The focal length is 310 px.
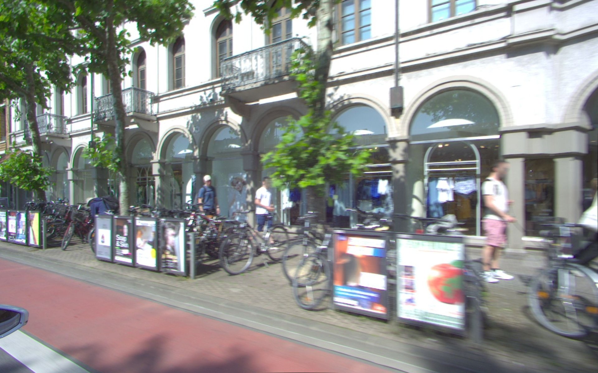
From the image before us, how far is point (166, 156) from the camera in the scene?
13.0 m

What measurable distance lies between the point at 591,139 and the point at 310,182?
8.30 metres

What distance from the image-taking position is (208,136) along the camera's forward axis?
11512 mm

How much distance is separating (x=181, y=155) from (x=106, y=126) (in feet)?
15.0

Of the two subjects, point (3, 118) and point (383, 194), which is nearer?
point (383, 194)

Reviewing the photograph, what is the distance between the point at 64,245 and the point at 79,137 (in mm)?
11281

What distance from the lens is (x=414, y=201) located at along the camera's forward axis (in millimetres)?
9136

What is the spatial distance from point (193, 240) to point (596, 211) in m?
6.52

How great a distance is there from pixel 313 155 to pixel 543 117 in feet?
16.9

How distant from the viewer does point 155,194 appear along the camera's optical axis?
14812 millimetres

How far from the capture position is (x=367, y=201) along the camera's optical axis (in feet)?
31.7

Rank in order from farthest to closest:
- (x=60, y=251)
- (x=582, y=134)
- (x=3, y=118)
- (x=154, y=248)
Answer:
(x=3, y=118) > (x=60, y=251) > (x=582, y=134) > (x=154, y=248)

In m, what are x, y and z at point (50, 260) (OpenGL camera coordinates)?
(-5.55, -1.46, -6.82)

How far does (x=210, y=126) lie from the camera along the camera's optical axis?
11345 millimetres

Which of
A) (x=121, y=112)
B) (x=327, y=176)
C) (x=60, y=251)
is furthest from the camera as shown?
(x=121, y=112)

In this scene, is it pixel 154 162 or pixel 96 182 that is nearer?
pixel 154 162

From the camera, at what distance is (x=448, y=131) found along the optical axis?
8.51m

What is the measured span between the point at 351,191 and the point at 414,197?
73.7 inches

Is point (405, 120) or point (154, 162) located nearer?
point (405, 120)

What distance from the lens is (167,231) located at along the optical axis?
5.40 metres

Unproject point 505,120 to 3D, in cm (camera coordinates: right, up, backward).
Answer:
(453, 153, -673)

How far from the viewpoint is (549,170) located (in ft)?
47.5

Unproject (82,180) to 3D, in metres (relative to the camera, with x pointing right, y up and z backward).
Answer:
(-12.12, 0.63, -17.07)
